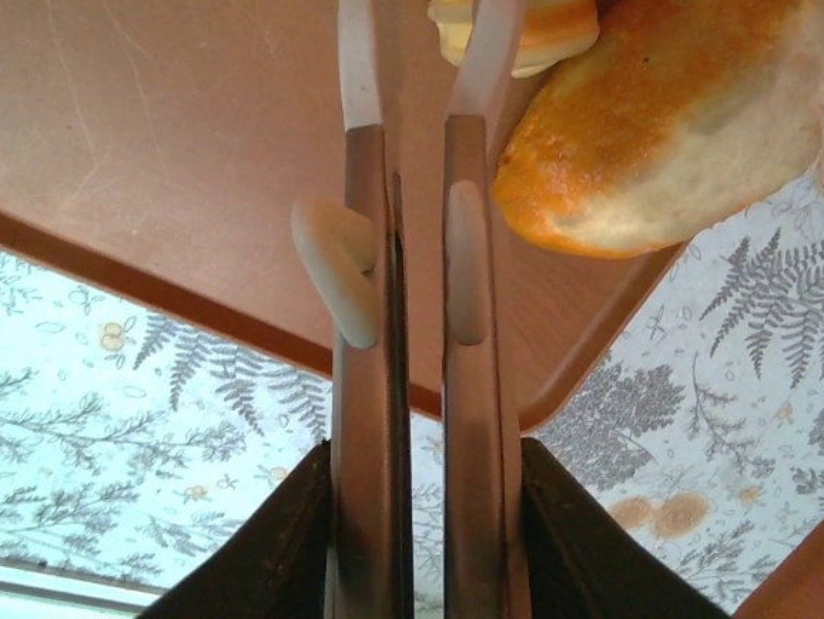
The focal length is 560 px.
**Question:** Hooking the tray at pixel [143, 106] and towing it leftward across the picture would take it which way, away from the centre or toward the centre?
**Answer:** away from the centre

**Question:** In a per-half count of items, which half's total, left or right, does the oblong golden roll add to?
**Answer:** right

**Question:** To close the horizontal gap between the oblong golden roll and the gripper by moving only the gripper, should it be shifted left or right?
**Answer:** right

